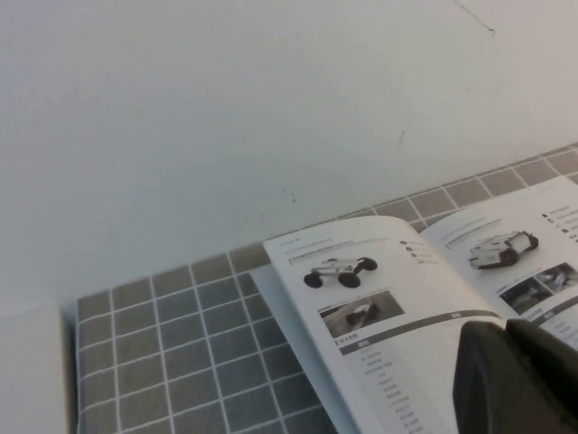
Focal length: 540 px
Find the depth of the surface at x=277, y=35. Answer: 19.4 inches
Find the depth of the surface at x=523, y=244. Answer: 24.2 inches
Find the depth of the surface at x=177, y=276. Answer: 25.8 inches
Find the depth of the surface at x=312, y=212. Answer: 26.6 inches
